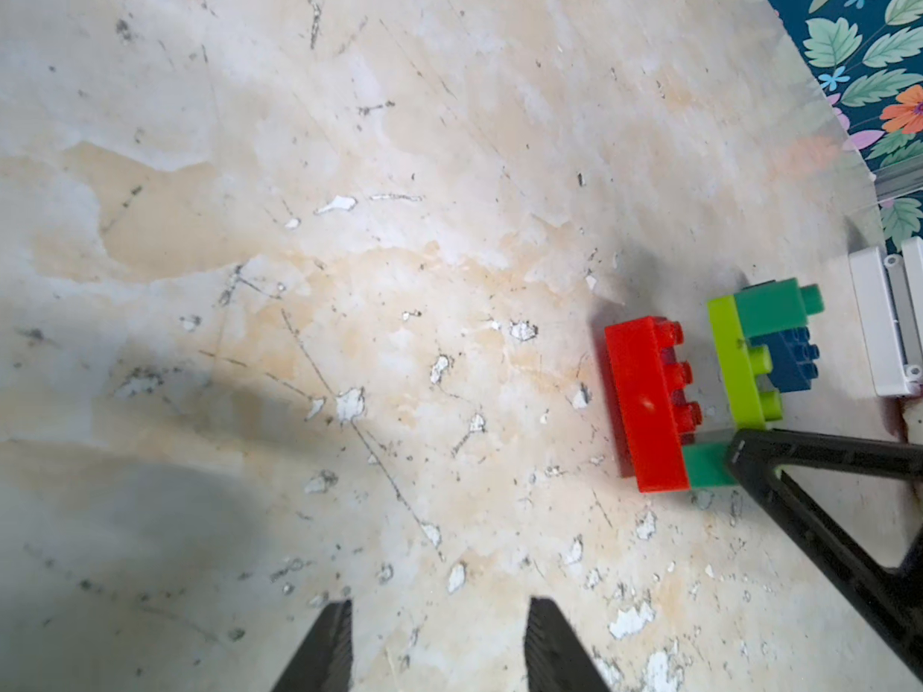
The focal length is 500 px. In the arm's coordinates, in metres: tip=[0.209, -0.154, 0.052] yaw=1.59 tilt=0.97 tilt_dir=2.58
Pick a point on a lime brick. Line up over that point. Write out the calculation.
Lime brick: pixel (736, 362)
Spot straight below the gripper: (445, 623)
Error right in the image ≈ 0.130 m
Error up in the image ≈ 0.068 m
Image right, in the arm's axes = (cos(yaw), sin(yaw)) = (cos(1.59), sin(1.59)) = (-0.019, 1.000)
Image up, in the arm's axes = (-sin(yaw), cos(yaw)) = (-1.000, -0.019)
Move = error right * image right + error up * image up = 0.130 * (-0.019, 1.000) + 0.068 * (-1.000, -0.019) = (-0.070, 0.129) m
Target = tip + move = (0.209, -0.154) + (-0.070, 0.129) = (0.139, -0.025) m
Distance to move = sqrt((-0.070)^2 + 0.129^2) = 0.147 m
Lined up before moving (within 0.02 m)? 0.147 >= 0.02, so no
